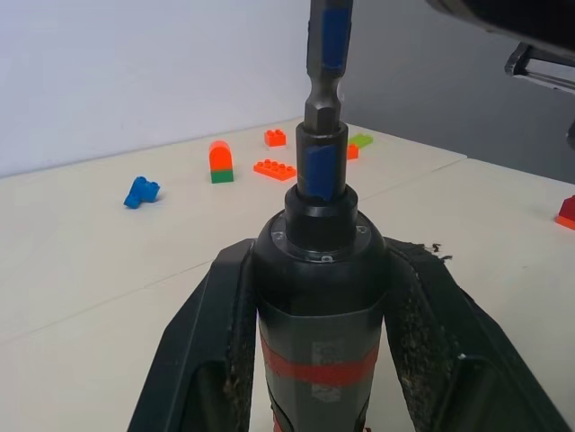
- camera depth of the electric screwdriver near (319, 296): 3 inches
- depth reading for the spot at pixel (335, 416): 4 inches
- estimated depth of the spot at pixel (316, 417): 4 inches
